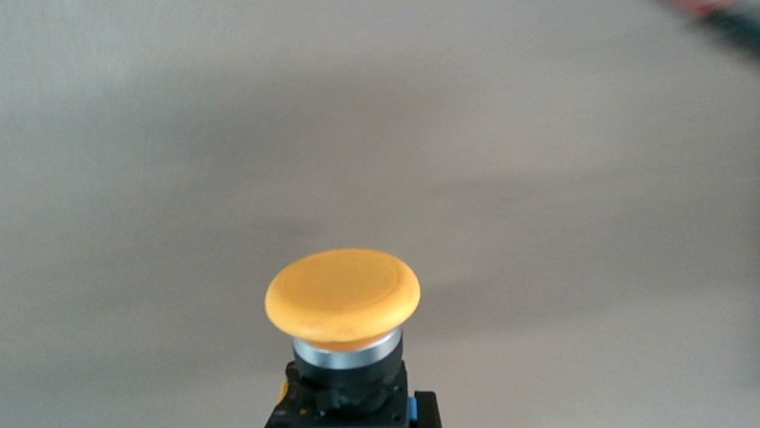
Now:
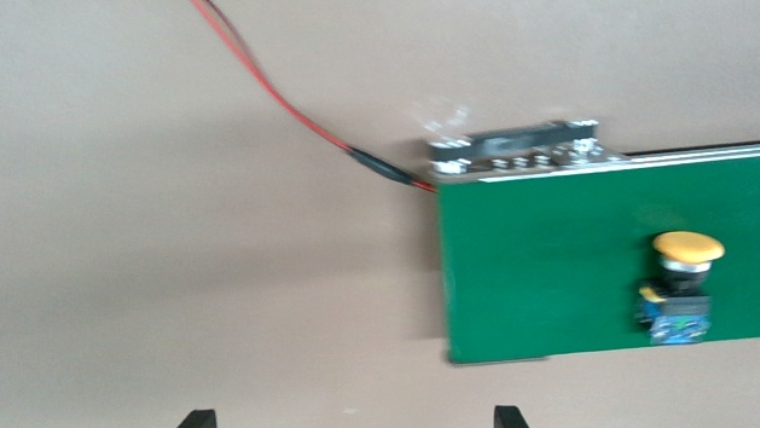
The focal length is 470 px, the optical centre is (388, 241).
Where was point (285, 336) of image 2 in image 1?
[519, 403]
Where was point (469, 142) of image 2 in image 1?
out of view
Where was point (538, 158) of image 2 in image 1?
out of view
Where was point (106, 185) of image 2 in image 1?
[178, 147]
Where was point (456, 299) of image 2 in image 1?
out of view
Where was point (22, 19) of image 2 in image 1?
out of view
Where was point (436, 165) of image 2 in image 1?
out of view
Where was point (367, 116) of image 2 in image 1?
out of view
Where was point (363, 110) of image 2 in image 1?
out of view
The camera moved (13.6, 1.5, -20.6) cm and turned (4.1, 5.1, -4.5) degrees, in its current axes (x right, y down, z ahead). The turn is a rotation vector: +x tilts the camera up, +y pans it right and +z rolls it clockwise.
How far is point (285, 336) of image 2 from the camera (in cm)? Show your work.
Same point in image 1: (519, 403)
Lens distortion: small
With the camera's turn undone = (519, 403) rotated by (-4.1, -5.1, 4.5) degrees = (464, 446)
Parallax in x = 464 − 285 = 179 px
Pixels from centre = 464 − 388 = 76 px
Depth = (focal length × move right − pixels from centre × move ahead) ÷ parallax = (470 × 13.6 − 76 × (-20.6)) ÷ 179 = (6392 − (-1565.6)) ÷ 179 = 7957.6 ÷ 179 = 44.5 cm
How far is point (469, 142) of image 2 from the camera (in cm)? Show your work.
Same point in image 1: out of view, so can't triangulate
Depth by eye ≈ 31.5 cm
